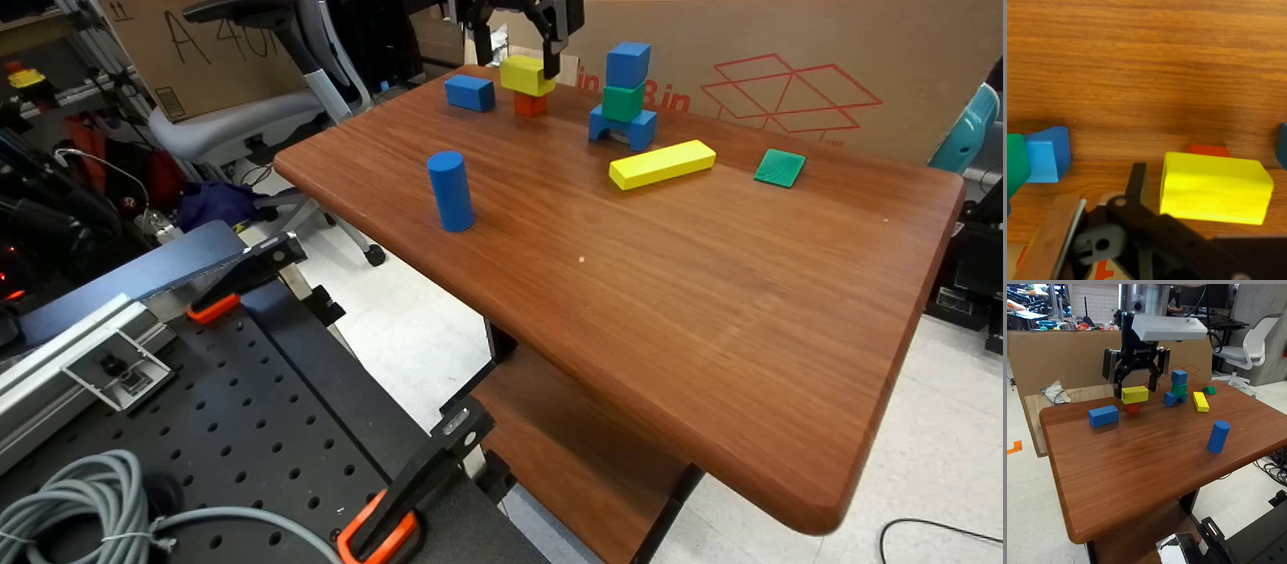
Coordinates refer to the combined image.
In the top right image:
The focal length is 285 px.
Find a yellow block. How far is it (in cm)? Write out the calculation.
Location: (1216, 190)
Edges: (1161, 183), (1272, 194)
Size in the image = √((1272 - 1161)² + (194 - 183)²) = 112 px
Physical size ≈ 6.1 cm
Depth = focal length × physical size / size in the image = 285 × 6.1 / 112 = 15.5 cm
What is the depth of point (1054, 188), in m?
0.222
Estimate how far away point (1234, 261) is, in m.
0.074
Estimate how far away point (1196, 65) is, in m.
0.189
